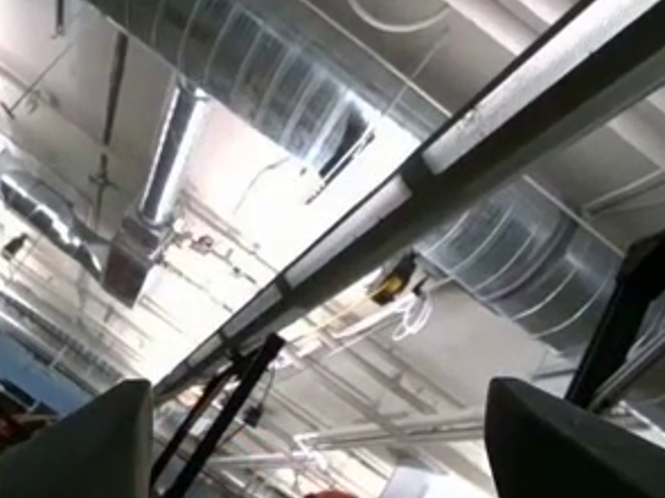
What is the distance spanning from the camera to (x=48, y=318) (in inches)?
225.15

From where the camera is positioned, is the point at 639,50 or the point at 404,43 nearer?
the point at 639,50

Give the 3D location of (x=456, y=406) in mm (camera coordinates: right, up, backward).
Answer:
(778, -1006, -4691)

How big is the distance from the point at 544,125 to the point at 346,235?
103.0 cm

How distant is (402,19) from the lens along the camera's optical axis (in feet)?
8.121

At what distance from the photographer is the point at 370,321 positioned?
13.696 feet

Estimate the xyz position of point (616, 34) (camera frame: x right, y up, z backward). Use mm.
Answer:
(445, 337, -1217)

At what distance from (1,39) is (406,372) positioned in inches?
123.70

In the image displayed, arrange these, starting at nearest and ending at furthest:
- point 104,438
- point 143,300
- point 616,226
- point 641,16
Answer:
point 104,438 < point 641,16 < point 616,226 < point 143,300

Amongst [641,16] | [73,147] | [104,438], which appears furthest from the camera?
[73,147]

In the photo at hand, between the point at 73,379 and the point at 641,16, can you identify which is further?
the point at 73,379

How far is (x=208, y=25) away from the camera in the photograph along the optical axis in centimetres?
233.3

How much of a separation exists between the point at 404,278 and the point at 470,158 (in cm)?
201.4

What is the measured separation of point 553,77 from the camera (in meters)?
1.390

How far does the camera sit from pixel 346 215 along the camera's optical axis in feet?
8.036

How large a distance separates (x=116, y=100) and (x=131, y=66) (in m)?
0.425

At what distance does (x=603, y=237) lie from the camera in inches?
108.69

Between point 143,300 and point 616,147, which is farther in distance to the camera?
point 143,300

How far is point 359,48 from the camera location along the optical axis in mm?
2373

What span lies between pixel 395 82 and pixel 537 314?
39.99 inches

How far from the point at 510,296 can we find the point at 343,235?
712mm

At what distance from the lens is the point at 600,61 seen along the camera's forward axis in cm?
127.2

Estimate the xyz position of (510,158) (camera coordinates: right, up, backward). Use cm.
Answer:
(37.4, 19.0, -160.8)
